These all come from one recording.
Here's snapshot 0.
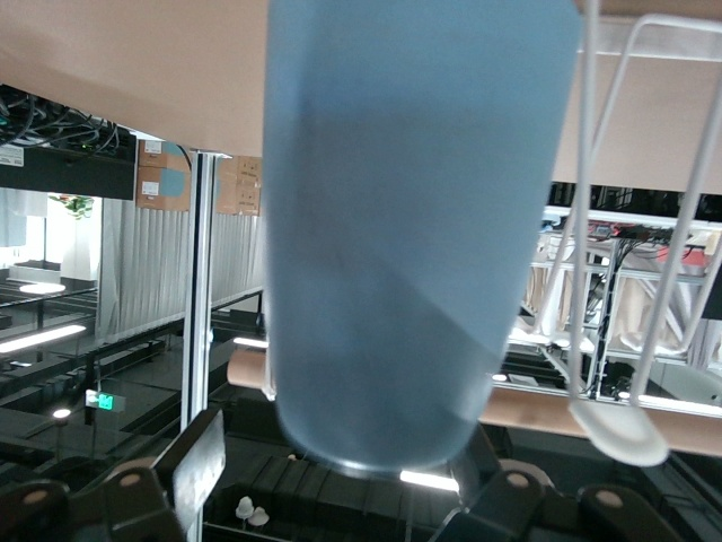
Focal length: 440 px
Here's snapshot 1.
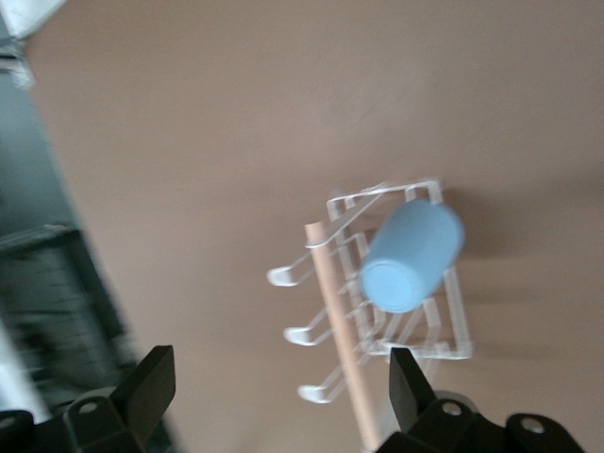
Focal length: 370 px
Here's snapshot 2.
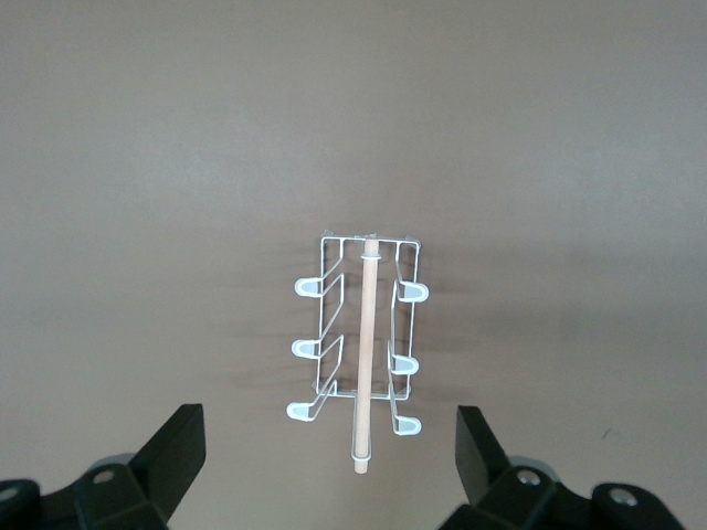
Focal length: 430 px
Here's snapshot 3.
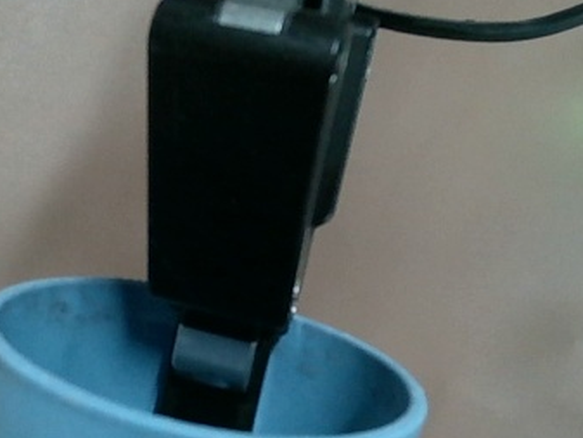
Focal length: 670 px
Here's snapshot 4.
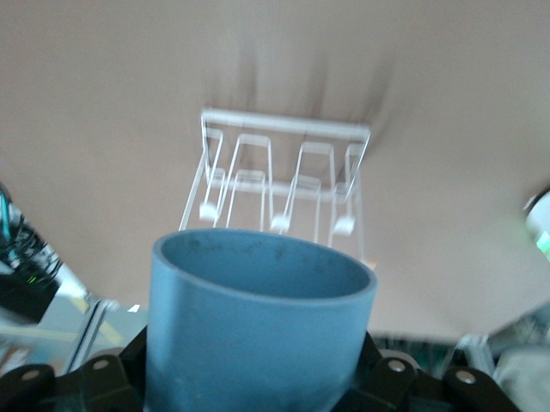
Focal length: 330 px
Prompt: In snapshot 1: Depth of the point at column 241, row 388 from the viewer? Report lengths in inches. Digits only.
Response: 28.2

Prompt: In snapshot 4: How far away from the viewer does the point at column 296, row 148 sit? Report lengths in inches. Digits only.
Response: 19.1

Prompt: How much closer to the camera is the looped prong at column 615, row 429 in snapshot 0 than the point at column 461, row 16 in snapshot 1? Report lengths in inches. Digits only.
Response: 8.9

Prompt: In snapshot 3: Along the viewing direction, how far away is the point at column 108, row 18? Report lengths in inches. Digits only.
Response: 18.9

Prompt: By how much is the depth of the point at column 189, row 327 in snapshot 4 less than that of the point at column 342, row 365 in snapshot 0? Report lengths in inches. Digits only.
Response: 1.1

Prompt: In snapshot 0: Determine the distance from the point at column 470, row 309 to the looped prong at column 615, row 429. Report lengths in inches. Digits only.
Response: 2.0

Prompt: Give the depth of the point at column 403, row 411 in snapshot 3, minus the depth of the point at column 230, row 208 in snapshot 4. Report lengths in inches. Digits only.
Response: -18.8

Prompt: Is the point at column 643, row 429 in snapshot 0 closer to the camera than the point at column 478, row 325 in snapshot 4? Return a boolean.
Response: true

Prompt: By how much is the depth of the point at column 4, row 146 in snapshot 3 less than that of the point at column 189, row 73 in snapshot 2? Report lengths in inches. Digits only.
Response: 5.0

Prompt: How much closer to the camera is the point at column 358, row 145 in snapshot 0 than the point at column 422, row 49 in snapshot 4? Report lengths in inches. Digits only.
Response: 10.1

